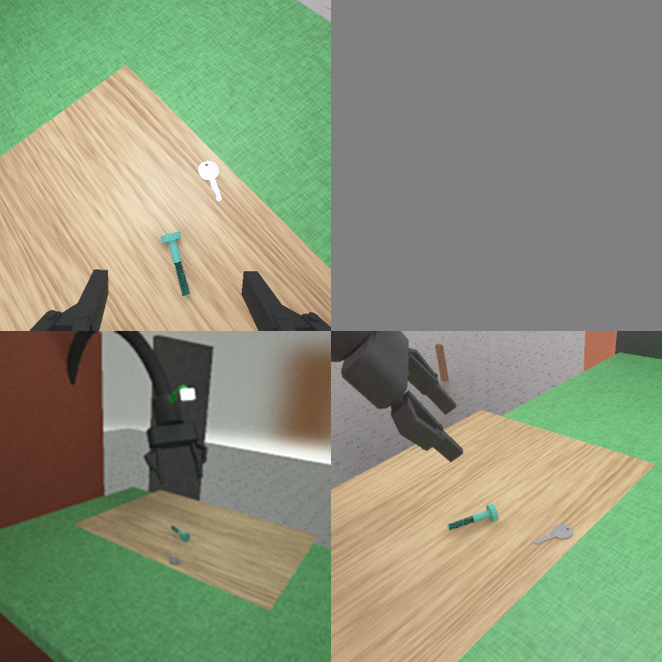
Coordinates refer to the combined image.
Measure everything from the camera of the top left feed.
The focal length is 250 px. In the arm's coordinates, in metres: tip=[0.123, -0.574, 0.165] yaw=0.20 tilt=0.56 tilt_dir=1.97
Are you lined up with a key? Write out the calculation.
Key: pixel (210, 176)
Going straight down, the gripper lands at: (179, 267)
Error right in the picture ≈ 0.041 m
Error up in the picture ≈ 0.108 m
Picture right, in the arm's axes = (cos(yaw), sin(yaw)) = (cos(0.20), sin(0.20)) = (0.980, 0.199)
Picture up, in the arm's axes = (-sin(yaw), cos(yaw)) = (-0.199, 0.980)
Move = error right × picture right + error up × picture up = 0.041 × (0.980, 0.199) + 0.108 × (-0.199, 0.980) = (0.019, 0.114) m
Target = tip + move = (0.123, -0.574) + (0.019, 0.114) = (0.142, -0.460) m
Length of the move = √(0.019² + 0.114²) = 0.116 m
Lined up (within 0.02 m)? 0.116 ≥ 0.02, so no
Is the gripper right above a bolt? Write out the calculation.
Bolt: pixel (177, 260)
Going straight down, the gripper lands at: (179, 267)
Error right in the picture ≈ -0.003 m
Error up in the picture ≈ 0.008 m
Picture right, in the arm's axes = (cos(yaw), sin(yaw)) = (cos(0.20), sin(0.20)) = (0.980, 0.199)
Picture up, in the arm's axes = (-sin(yaw), cos(yaw)) = (-0.199, 0.980)
Move = error right × picture right + error up × picture up = -0.003 × (0.980, 0.199) + 0.008 × (-0.199, 0.980) = (-0.005, 0.007) m
Target = tip + move = (0.123, -0.574) + (-0.005, 0.007) = (0.118, -0.567) m
Length of the move = √((-0.005)² + 0.007²) = 0.009 m
Lined up (within 0.02 m)? 0.009 < 0.02, so yes
